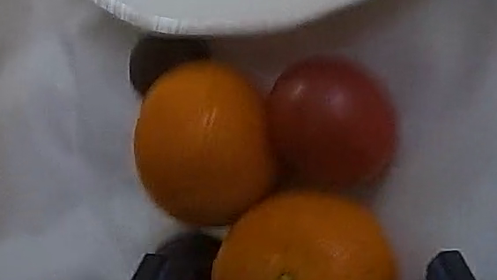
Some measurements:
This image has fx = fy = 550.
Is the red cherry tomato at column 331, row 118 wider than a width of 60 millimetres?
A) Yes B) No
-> B) No
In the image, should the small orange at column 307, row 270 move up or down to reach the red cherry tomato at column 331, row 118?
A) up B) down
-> A) up
